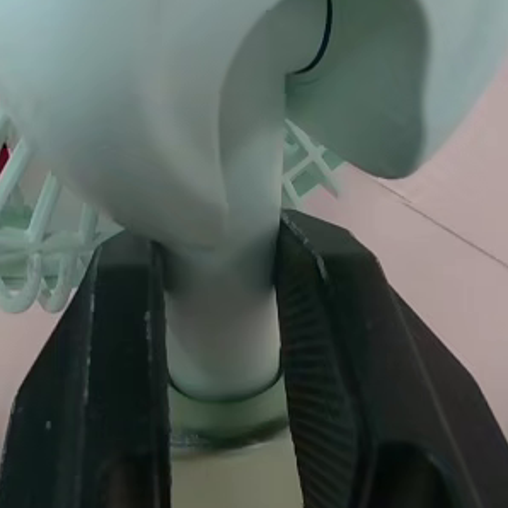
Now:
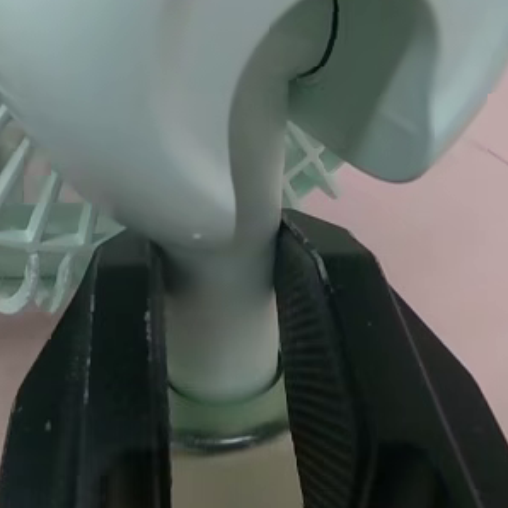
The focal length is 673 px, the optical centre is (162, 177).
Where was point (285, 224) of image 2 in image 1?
on the gripper
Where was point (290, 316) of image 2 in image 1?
on the gripper
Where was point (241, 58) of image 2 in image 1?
moved
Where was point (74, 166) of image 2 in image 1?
moved
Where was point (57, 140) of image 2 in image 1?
moved
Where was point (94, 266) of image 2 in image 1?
on the gripper
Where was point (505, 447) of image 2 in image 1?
on the gripper
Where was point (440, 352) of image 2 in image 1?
on the gripper
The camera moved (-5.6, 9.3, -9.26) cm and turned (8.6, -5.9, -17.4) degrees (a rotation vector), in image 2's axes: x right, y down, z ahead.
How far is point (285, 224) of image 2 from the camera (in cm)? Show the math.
Same point in image 1: it moves with the camera, so can't triangulate
Estimated depth ≈ 8.5 cm
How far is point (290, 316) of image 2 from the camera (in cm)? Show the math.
Same point in image 1: it moves with the camera, so can't triangulate
Estimated depth ≈ 8.0 cm
